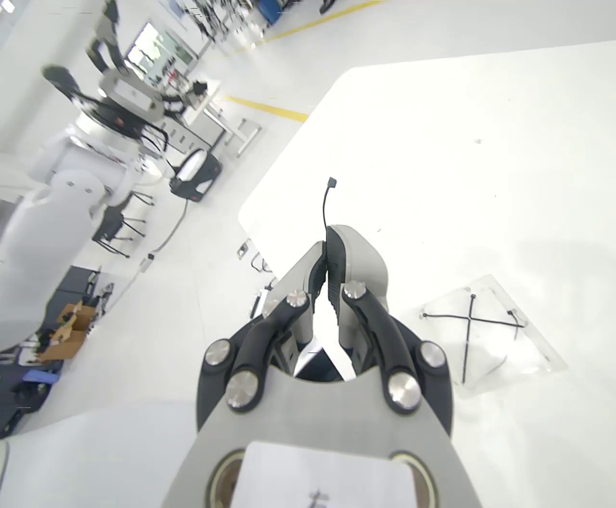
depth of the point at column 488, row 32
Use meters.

1.277 meters

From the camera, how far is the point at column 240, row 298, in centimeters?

157.9 centimeters

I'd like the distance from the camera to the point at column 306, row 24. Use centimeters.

308.3 centimeters

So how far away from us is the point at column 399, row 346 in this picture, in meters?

0.067 meters

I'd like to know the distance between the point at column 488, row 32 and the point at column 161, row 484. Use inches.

85.2 inches

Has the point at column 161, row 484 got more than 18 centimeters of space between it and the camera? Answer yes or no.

yes

